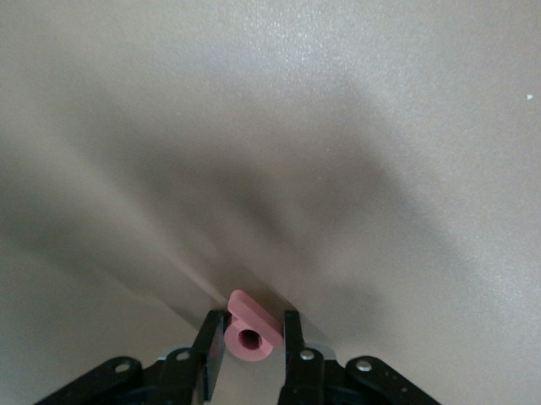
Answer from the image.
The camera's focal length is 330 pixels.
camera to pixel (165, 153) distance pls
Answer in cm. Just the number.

13.4

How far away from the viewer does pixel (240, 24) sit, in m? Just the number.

0.118

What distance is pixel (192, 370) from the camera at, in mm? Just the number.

108

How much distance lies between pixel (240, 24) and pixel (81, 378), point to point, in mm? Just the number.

132

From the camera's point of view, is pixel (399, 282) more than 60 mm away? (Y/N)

Y.

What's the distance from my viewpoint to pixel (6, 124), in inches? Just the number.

5.3

